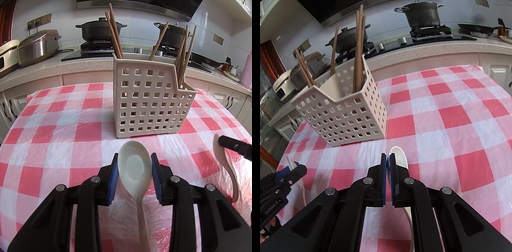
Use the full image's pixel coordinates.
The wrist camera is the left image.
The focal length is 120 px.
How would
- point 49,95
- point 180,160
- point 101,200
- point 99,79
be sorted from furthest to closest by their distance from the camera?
1. point 99,79
2. point 49,95
3. point 180,160
4. point 101,200

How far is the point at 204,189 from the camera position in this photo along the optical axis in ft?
0.190

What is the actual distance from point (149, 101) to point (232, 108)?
99.5 centimetres

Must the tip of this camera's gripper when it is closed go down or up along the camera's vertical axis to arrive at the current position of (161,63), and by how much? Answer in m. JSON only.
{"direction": "up", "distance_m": 0.122}

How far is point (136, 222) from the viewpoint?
121 millimetres

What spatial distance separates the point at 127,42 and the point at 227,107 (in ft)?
3.162

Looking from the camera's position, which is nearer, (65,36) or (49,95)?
(49,95)

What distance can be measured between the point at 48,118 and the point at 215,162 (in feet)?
1.375

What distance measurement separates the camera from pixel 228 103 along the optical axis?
65.0cm

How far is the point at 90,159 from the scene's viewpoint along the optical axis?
0.647 ft

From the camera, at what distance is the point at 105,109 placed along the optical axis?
313mm

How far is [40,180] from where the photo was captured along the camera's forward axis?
0.497 ft

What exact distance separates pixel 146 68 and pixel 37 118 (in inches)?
12.22

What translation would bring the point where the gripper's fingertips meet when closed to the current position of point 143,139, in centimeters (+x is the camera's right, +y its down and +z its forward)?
(2.5, -0.9, 10.8)

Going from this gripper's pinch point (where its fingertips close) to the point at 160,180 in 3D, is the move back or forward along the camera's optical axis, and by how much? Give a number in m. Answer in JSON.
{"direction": "back", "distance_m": 0.054}

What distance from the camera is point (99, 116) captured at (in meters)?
0.288

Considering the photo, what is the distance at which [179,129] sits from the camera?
0.248 m

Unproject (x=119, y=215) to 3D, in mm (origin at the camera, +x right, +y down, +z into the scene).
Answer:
(-11, 121, 129)

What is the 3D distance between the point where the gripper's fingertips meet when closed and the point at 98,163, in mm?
89

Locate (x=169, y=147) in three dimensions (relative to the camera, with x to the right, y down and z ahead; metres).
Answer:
(0.087, 0.043, 0.226)

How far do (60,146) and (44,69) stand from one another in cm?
34.9

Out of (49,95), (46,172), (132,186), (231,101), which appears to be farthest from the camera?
(231,101)

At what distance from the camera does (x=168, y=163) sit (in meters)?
0.197

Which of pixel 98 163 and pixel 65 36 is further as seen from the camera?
pixel 65 36

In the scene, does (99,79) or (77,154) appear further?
(99,79)

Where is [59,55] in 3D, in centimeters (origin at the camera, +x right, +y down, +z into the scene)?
(-45.5, -46.9, 60.8)

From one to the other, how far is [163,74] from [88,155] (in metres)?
0.181
